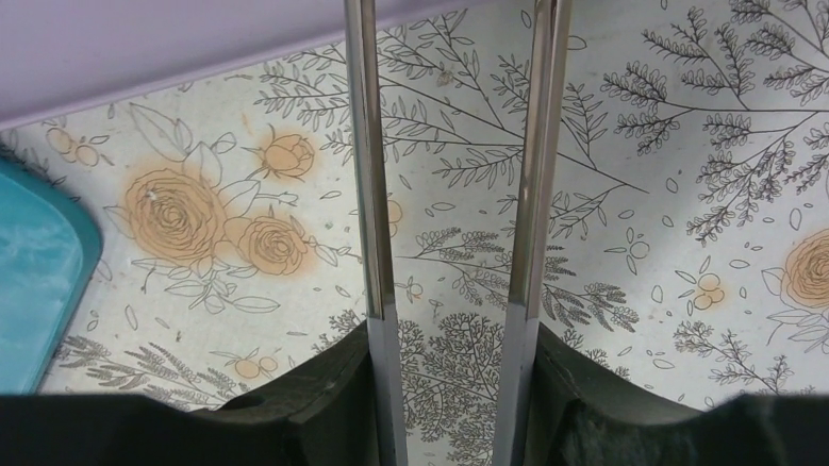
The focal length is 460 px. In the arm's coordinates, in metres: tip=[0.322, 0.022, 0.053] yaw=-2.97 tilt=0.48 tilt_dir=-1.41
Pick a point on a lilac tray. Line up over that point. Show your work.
Lilac tray: pixel (92, 52)
Spot straight below the gripper: (453, 258)
Gap right in the picture ≈ -0.125 m
Gap up in the picture ≈ 0.081 m
Picture right, in the arm's axes = (cos(yaw), sin(yaw)) = (cos(-2.97), sin(-2.97)) = (-0.985, -0.171)
Picture up, in the arm's axes = (-sin(yaw), cos(yaw)) = (0.171, -0.985)
Move = gap right · picture right + gap up · picture up = -0.125 · (-0.985, -0.171) + 0.081 · (0.171, -0.985) = (0.137, -0.058) m
Goal = tip + move = (0.322, 0.022) + (0.137, -0.058) = (0.459, -0.036) m
Length of the move = √(0.137² + (-0.058)²) = 0.149 m
Lined up to begin with (within 0.02 m)? 0.149 ≥ 0.02, so no
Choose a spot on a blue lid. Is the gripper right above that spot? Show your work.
Blue lid: pixel (48, 229)
Spot straight below the gripper: (453, 258)
Gap right in the picture ≈ -0.165 m
Gap up in the picture ≈ 0.015 m
Picture right, in the arm's axes = (cos(yaw), sin(yaw)) = (cos(-2.97), sin(-2.97)) = (-0.985, -0.171)
Picture up, in the arm's axes = (-sin(yaw), cos(yaw)) = (0.171, -0.985)
Move = gap right · picture right + gap up · picture up = -0.165 · (-0.985, -0.171) + 0.015 · (0.171, -0.985) = (0.165, 0.013) m
Goal = tip + move = (0.322, 0.022) + (0.165, 0.013) = (0.487, 0.035) m
Length of the move = √(0.165² + 0.013²) = 0.166 m
Lined up (within 0.02 m)? 0.166 ≥ 0.02, so no
